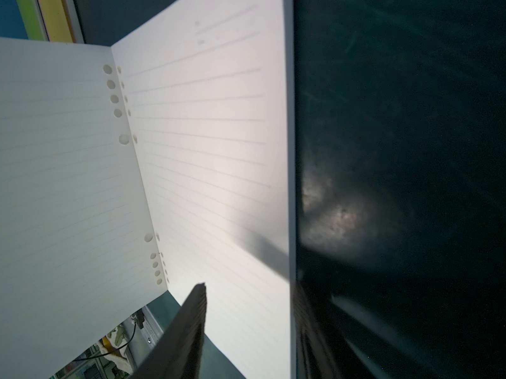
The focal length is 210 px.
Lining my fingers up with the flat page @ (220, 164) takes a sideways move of 0.012 metres left.
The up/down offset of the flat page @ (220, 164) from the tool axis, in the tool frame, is 0.048 metres up.
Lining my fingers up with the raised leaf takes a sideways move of 0.128 metres left.
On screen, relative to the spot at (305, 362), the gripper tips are higher.
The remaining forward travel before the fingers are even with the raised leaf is 0.055 metres.
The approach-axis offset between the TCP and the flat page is 0.035 metres.
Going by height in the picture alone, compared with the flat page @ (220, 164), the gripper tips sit lower.
